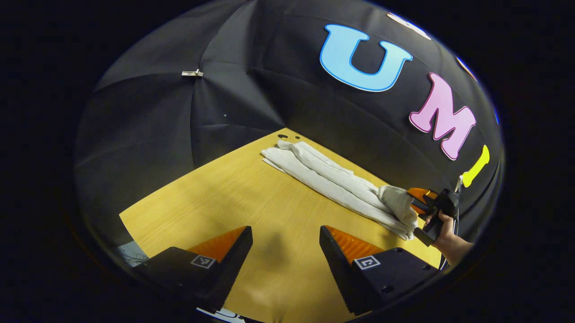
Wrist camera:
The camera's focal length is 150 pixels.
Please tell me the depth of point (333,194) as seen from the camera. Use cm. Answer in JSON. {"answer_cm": 38.0}
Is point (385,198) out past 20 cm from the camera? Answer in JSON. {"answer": true}
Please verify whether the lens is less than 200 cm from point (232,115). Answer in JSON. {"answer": true}
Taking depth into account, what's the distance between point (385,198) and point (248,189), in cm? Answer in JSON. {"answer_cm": 43.8}
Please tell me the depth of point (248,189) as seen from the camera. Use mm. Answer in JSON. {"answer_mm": 305}
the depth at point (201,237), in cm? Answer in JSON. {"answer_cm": 17.3}
